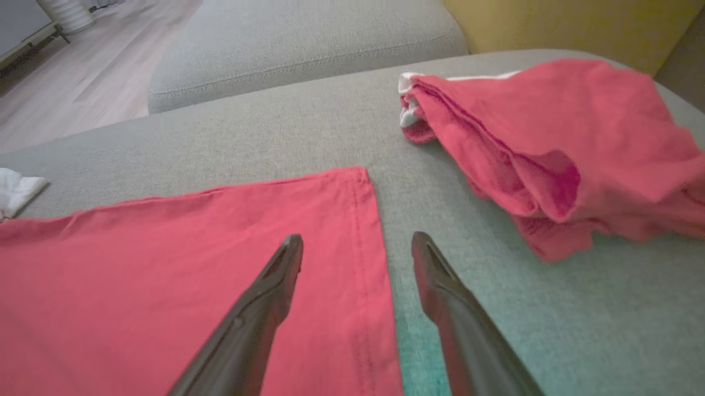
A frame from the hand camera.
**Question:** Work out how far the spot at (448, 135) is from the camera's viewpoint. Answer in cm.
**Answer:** 14.2 centimeters

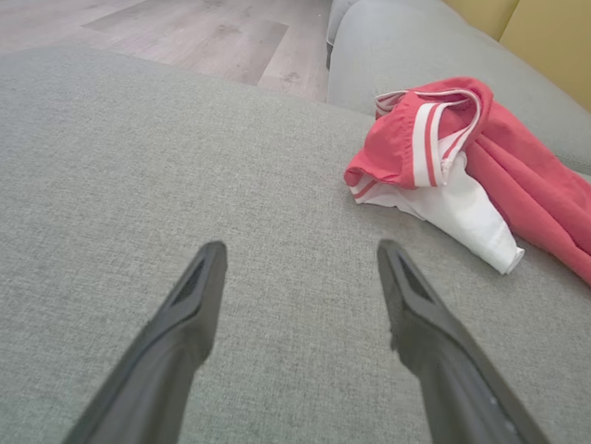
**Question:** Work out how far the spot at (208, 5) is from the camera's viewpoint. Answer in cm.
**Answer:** 216.6 centimeters

